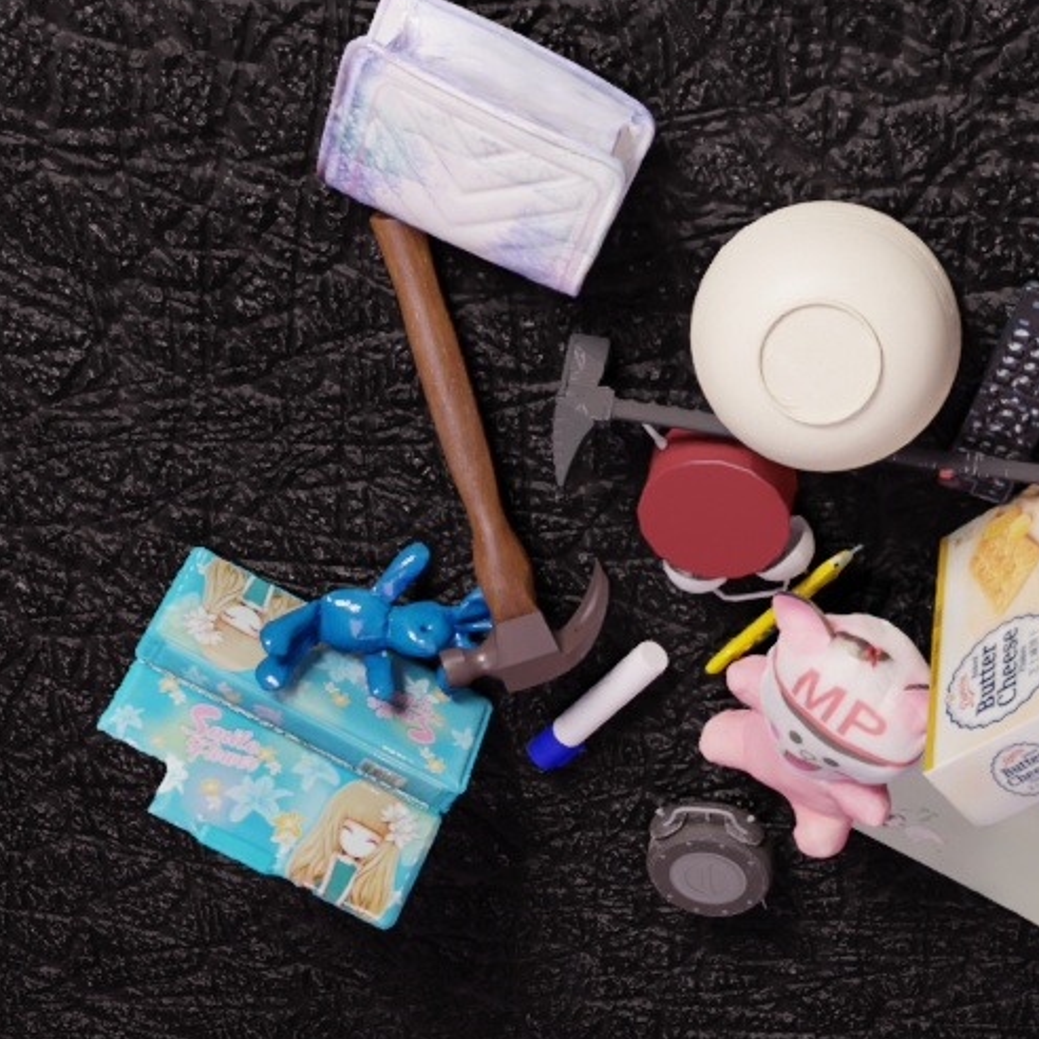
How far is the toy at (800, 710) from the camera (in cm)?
122.3
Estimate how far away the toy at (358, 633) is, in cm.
126.2
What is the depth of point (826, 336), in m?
1.008
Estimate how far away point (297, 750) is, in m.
1.230
